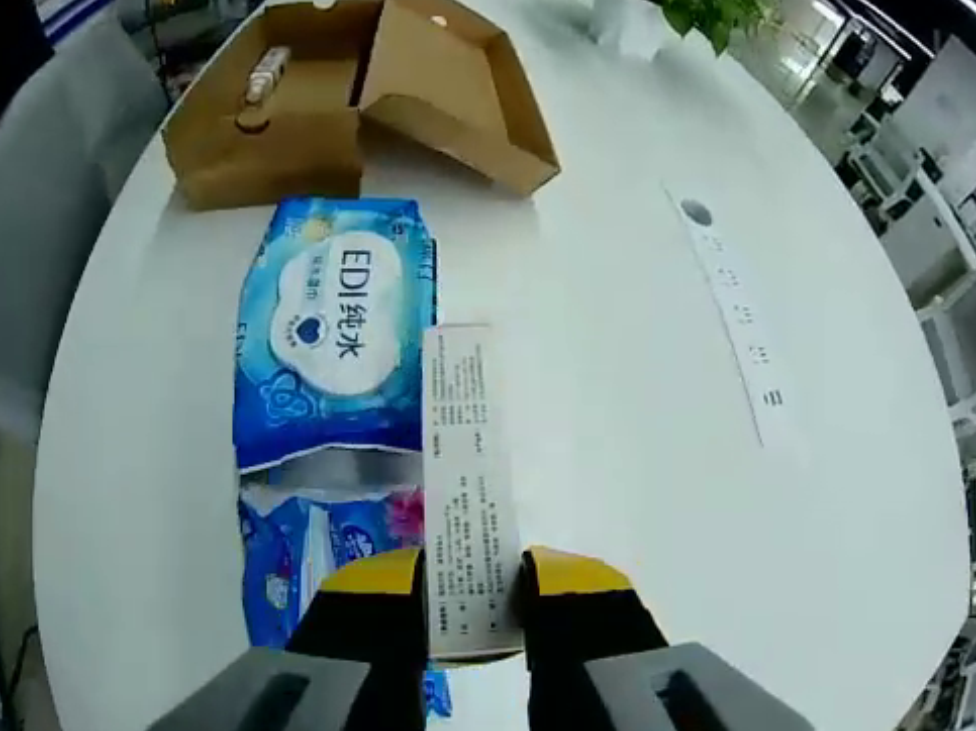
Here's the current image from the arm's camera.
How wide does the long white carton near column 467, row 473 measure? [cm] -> Just about 2.6 centimeters.
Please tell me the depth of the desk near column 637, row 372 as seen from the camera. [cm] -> Estimated at 29.4 centimeters.
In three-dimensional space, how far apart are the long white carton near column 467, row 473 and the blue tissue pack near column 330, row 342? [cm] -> ~13.1 centimeters
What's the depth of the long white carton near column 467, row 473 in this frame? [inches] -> I'd estimate 5.0 inches.
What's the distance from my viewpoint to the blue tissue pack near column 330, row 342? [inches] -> 8.7 inches or so.
